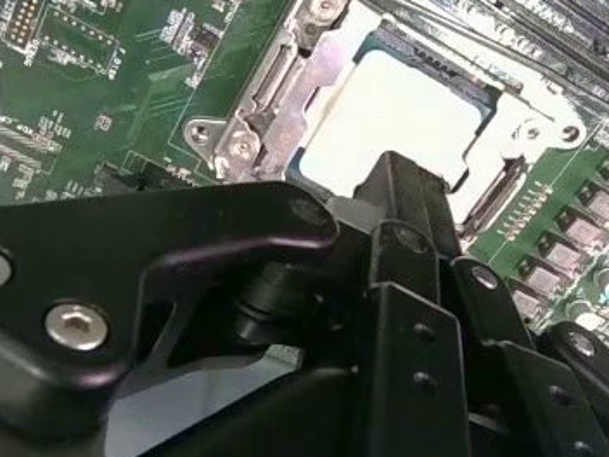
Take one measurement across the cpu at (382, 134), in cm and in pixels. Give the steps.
Actual span ≈ 4.4 cm
Edges: (328, 103), (458, 177)
Apparent span = √((458 − 328)² + (177 − 103)²) = 150 px
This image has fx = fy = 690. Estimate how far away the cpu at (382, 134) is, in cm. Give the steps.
Distance from the camera = focal length × actual span / apparent span = 690 × 4.4 / 150 = 20.2 cm
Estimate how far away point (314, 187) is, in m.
0.207
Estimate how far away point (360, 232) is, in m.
0.122
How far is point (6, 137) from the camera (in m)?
0.203
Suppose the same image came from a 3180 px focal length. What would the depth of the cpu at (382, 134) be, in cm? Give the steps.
Distance from the camera = focal length × actual span / apparent span = 3180 × 4.4 / 150 = 93.3 cm
